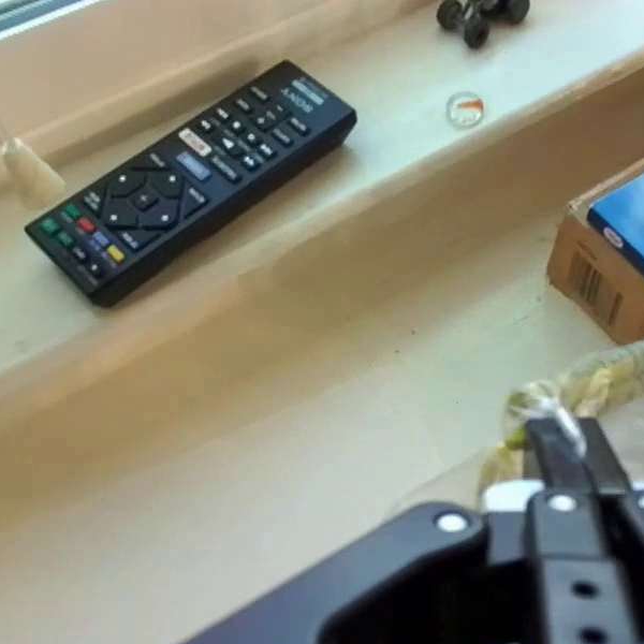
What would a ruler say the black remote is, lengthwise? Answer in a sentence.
Lengthwise, the black remote comes in at around 13.0 cm.
